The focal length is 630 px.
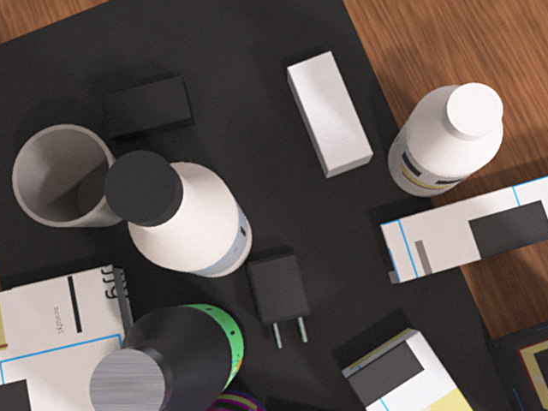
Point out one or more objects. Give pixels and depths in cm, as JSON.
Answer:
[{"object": "plug", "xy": [279, 292], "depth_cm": 45.5}, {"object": "cup", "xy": [64, 178], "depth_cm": 46.2}, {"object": "bottle", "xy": [171, 360], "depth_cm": 26.9}]

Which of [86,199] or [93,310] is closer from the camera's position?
[93,310]

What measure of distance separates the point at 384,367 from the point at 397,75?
0.22 meters

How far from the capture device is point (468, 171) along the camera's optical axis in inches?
15.30

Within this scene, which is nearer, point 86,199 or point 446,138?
point 446,138

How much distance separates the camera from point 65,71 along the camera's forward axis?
0.51 meters

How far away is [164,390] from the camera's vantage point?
24.1 cm

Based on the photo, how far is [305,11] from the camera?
0.51 meters

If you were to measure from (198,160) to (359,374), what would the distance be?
201mm

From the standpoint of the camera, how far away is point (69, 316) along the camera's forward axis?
44.6 centimetres

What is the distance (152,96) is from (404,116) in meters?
0.20

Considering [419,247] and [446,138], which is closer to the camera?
[446,138]

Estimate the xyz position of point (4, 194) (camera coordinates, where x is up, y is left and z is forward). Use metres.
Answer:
(0.009, 0.215, 0.492)

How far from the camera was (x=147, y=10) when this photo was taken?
0.51 meters

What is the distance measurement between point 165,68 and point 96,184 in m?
0.11

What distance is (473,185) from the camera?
0.48m

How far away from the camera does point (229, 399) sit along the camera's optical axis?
1.384 ft

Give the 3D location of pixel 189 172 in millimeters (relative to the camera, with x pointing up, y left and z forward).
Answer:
(17, 44, 323)
